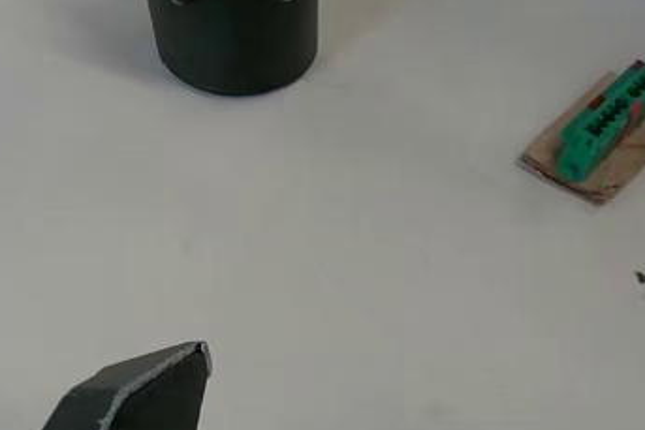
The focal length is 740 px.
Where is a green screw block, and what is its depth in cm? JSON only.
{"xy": [632, 98], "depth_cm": 21.7}
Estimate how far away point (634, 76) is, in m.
0.225
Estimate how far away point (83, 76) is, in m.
0.209
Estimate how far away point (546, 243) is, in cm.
19.9
